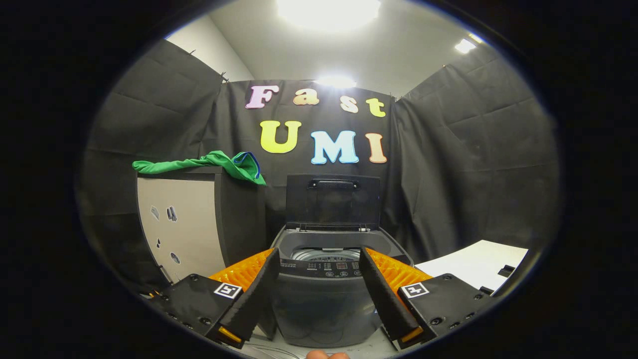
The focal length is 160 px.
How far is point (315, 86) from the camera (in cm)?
124.3
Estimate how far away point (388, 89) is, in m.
2.019
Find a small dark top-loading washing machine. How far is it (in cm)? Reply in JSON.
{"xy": [317, 304], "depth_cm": 25.0}
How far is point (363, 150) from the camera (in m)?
1.205
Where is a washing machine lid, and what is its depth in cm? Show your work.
Position in the image: (333, 201)
Endpoints: (286, 201), (380, 203)
Size in pixels = sqrt((380 - 286)**2 + (203 - 201)**2) = 94 px
Real size ~ 34.1 cm
Depth = focal length * real size / size in pixels = 160 * 34.1 / 94 = 58.0 cm
